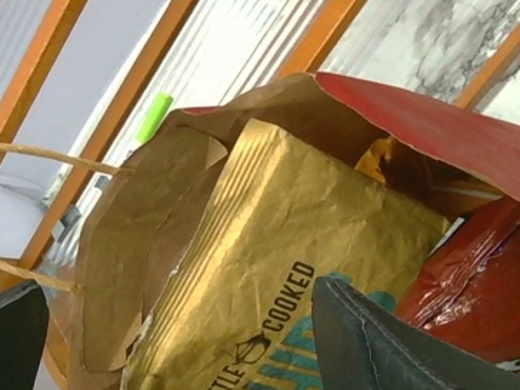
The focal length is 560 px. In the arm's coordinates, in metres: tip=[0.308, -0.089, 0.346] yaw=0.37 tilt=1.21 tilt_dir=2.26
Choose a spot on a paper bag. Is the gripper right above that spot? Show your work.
Paper bag: pixel (486, 150)
Spot straight below the gripper: (491, 322)
Gap right in the image: about 0.055 m
Gap up in the image: about 0.057 m
Image right, in the arm's axes = (cos(yaw), sin(yaw)) = (cos(0.37), sin(0.37)) = (0.932, 0.362)
Image up, in the arm's axes = (-sin(yaw), cos(yaw)) = (-0.362, 0.932)
Move = gap right * image right + gap up * image up = 0.055 * (0.932, 0.362) + 0.057 * (-0.362, 0.932) = (0.031, 0.073) m
Goal = tip + move = (0.308, -0.089) + (0.031, 0.073) = (0.339, -0.016) m
Distance to move = sqrt(0.031^2 + 0.073^2) = 0.079 m
Lined up (within 0.02 m)? 0.079 >= 0.02, so no
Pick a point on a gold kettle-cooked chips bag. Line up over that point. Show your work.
Gold kettle-cooked chips bag: pixel (229, 342)
Spot straight below the gripper: (491, 322)
Gap right in the image: about -0.073 m
Gap up in the image: about -0.012 m
Image right, in the arm's axes = (cos(yaw), sin(yaw)) = (cos(0.37), sin(0.37)) = (0.932, 0.362)
Image up, in the arm's axes = (-sin(yaw), cos(yaw)) = (-0.362, 0.932)
Move = gap right * image right + gap up * image up = -0.073 * (0.932, 0.362) + (-0.012) * (-0.362, 0.932) = (-0.064, -0.038) m
Goal = tip + move = (0.308, -0.089) + (-0.064, -0.038) = (0.244, -0.127) m
Distance to move = sqrt((-0.064)^2 + (-0.038)^2) = 0.074 m
Lined up before the move (within 0.02 m)? 0.074 >= 0.02, so no
